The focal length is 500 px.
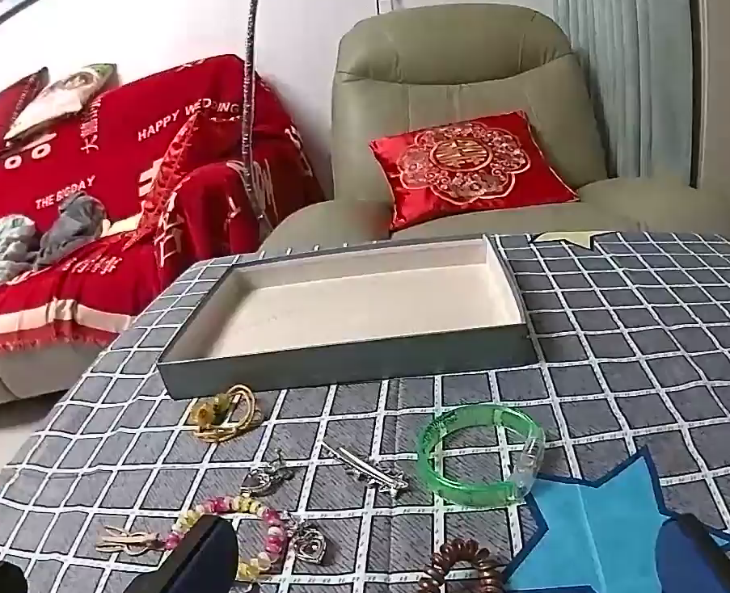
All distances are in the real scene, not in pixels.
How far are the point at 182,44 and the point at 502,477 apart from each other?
2054mm

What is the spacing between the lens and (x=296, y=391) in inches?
14.66

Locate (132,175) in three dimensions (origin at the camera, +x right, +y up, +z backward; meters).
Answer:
(-0.845, 0.458, -1.629)

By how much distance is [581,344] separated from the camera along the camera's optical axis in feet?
1.196

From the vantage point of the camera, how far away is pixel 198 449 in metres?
0.326

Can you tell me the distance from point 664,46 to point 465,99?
577 millimetres

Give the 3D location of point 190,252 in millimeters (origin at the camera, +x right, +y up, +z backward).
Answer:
(-400, 110, -1093)

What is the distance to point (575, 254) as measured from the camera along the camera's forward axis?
53.7cm

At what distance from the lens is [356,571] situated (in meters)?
0.216

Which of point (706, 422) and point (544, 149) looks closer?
point (706, 422)

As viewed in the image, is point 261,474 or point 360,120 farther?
point 360,120

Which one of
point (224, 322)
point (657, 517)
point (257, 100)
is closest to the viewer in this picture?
point (657, 517)

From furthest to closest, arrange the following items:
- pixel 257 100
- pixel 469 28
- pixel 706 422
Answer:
pixel 257 100, pixel 469 28, pixel 706 422

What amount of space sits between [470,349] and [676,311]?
0.211m

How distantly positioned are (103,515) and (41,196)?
6.064ft

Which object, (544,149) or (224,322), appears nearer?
(224,322)

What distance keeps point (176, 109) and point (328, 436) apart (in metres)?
1.632

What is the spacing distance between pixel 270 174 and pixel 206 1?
94.7 cm

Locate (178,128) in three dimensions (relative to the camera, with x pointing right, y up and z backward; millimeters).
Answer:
(-666, 603, -1604)

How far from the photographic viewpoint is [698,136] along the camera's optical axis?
1.076 meters

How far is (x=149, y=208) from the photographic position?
1249 millimetres

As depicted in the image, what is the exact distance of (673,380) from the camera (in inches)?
11.95

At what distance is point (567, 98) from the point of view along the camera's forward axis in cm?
130.4
